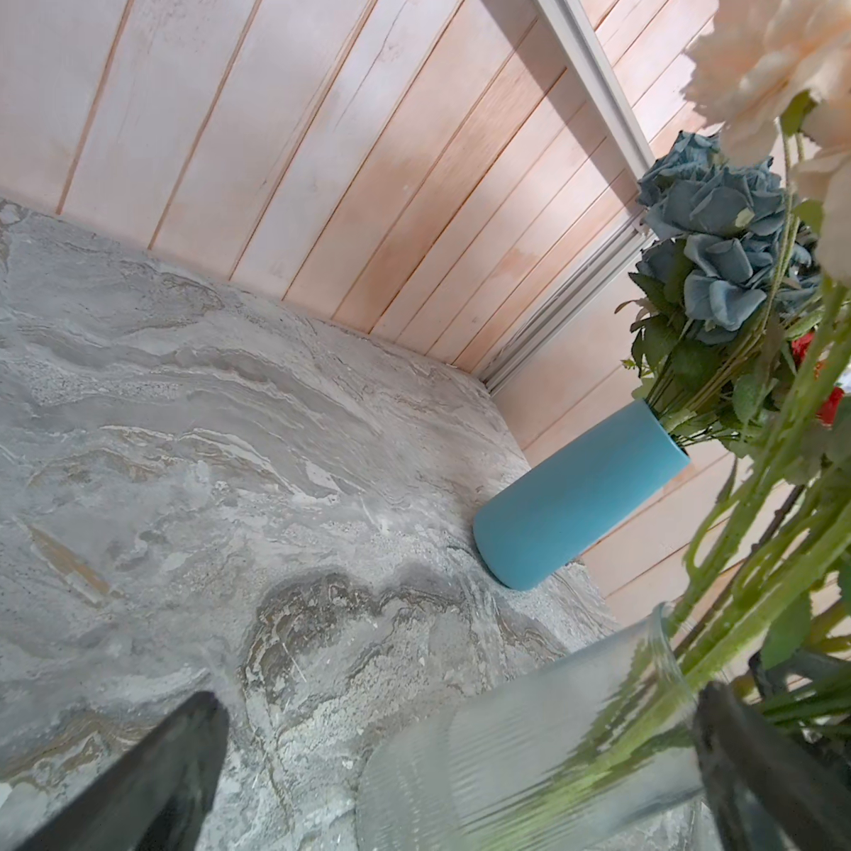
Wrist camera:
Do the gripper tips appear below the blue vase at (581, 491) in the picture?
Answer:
yes
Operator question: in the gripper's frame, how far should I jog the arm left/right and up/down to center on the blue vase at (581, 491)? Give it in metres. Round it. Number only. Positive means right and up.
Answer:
[0.12, -0.16]
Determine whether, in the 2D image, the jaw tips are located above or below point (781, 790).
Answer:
above
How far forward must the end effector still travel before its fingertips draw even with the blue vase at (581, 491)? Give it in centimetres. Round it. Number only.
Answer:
32
